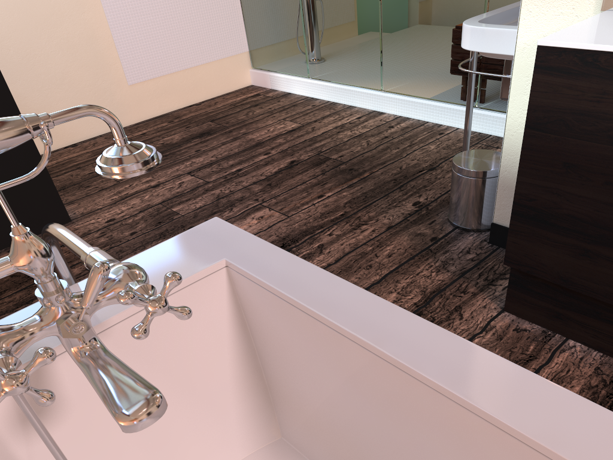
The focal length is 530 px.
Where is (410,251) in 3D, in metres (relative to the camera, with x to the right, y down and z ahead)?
(0.41, 0.00, 2.09)

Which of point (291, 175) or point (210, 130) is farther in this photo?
point (210, 130)

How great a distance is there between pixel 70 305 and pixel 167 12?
3620 millimetres

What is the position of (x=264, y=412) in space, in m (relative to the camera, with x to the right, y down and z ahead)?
(-0.08, 0.32, 1.05)

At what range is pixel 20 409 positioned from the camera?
0.77 metres

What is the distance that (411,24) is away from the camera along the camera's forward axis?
10.1 ft

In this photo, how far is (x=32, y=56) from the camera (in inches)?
126

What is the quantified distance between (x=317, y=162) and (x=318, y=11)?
1277 millimetres

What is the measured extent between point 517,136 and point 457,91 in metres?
1.40

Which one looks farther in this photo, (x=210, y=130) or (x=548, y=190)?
(x=210, y=130)

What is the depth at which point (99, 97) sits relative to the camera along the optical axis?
3569 mm

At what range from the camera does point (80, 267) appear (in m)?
2.23

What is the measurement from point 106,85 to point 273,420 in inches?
125

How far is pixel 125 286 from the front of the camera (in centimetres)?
61

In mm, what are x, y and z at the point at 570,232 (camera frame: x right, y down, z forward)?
(694, -50, 1392)

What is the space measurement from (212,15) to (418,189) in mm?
2368

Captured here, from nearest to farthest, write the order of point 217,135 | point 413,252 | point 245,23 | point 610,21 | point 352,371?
point 352,371 < point 610,21 < point 413,252 < point 217,135 < point 245,23

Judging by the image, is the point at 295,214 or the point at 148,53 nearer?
the point at 295,214

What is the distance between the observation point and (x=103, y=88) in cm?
357

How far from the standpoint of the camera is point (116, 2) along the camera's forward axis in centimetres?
344

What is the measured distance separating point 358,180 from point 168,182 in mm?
1033

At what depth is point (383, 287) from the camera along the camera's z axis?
1.92m

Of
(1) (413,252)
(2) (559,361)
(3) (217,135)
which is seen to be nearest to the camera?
(2) (559,361)
